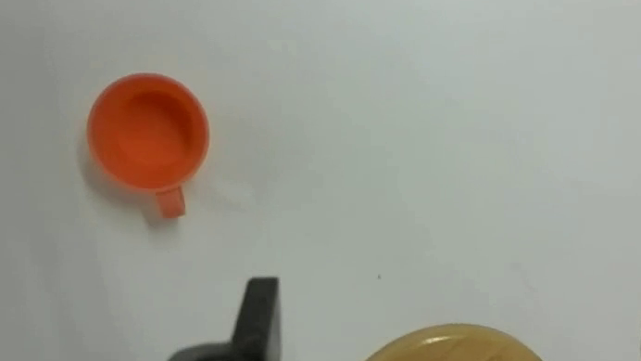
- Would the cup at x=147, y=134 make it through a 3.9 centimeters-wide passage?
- nope
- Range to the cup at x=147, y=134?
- approximately 365 millimeters
